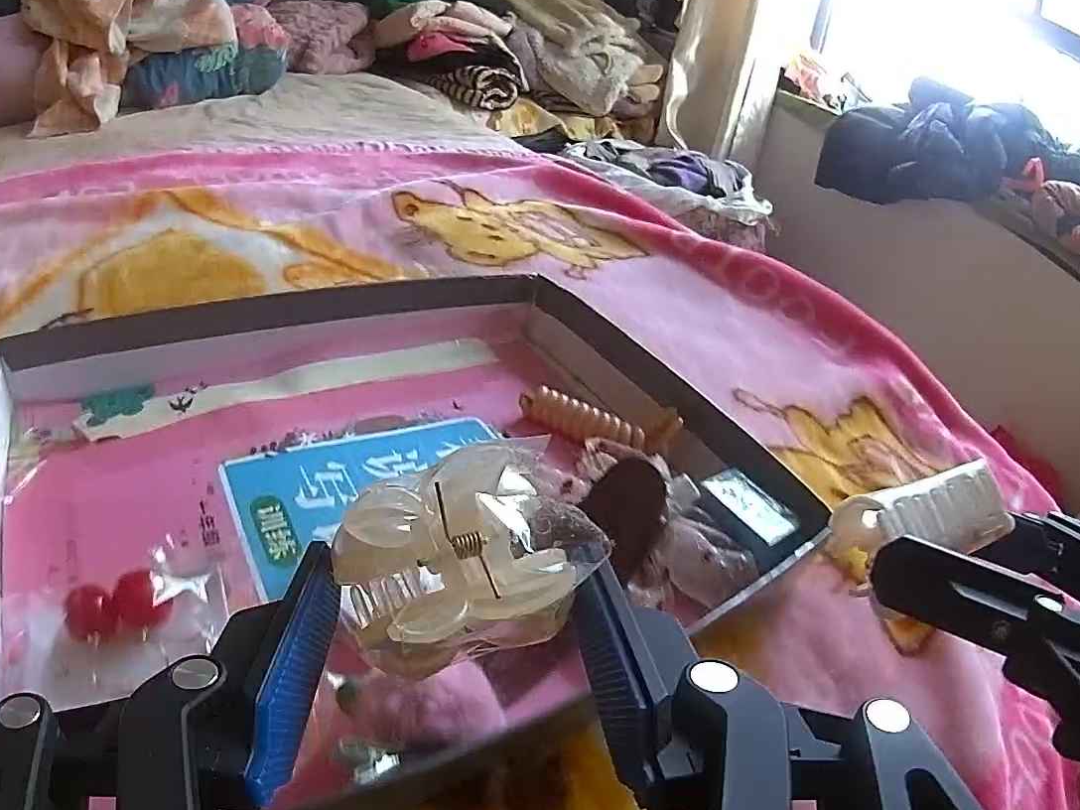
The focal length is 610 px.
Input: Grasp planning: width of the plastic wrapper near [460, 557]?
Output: 4.7 cm
